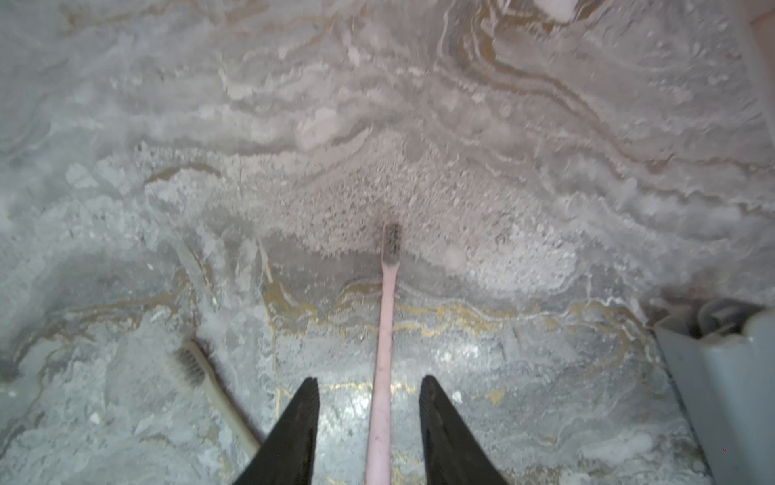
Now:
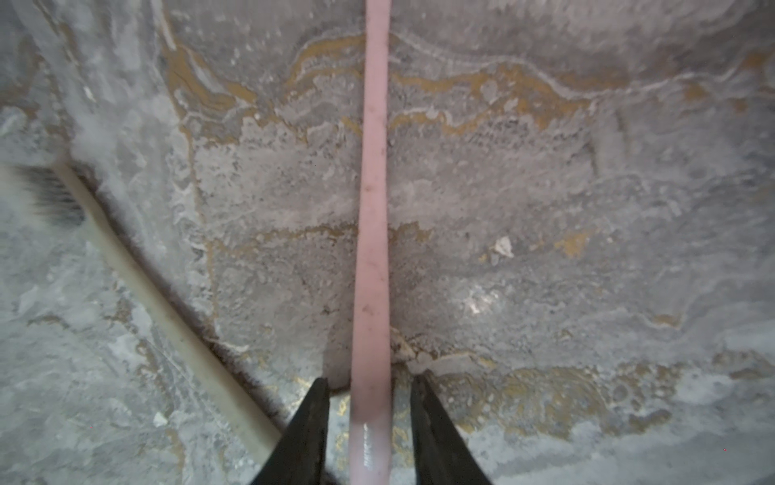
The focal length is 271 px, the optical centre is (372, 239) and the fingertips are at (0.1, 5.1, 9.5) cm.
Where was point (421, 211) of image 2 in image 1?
[409, 375]
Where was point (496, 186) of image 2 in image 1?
[452, 363]
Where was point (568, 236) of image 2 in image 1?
[492, 392]
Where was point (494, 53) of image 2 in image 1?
[449, 297]
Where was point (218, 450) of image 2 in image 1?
out of view
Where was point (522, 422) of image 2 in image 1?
out of view
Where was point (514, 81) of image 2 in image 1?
[460, 310]
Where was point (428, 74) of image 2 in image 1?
[414, 304]
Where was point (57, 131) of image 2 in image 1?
[190, 321]
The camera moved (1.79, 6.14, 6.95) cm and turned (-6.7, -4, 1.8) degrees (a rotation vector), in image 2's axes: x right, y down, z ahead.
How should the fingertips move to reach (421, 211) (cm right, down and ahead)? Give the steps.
In image 1: (409, 375)
Lens distortion: small, but non-square pixels can throw off triangulation
Depth ≈ 8.9 cm
Right of the camera = (x - centre x) × depth / focal length = (421 - 372) × 8.9 / 271 = 1.6 cm
Down from the camera = (y - centre y) × depth / focal length = (211 - 239) × 8.9 / 271 = -0.9 cm
Offset = (right, down, depth) - fingertips = (1.6, -0.9, 8.9) - (0.1, 5.1, 9.5) = (1.5, -6.0, -0.6) cm
Is that point where the fingertips would close? no
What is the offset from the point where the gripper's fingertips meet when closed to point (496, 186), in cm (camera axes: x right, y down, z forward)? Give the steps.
In image 1: (452, 363)
Lens distortion: small, but non-square pixels can throw off triangulation
Depth ≈ 8.7 cm
Right of the camera = (x - centre x) × depth / focal length = (496 - 372) × 8.7 / 271 = 4.0 cm
Down from the camera = (y - centre y) × depth / focal length = (186 - 239) × 8.7 / 271 = -1.7 cm
Offset = (right, down, depth) - fingertips = (4.0, -1.7, 8.7) - (0.1, 5.1, 9.5) = (3.9, -6.8, -0.8) cm
Is that point where the fingertips would close? no
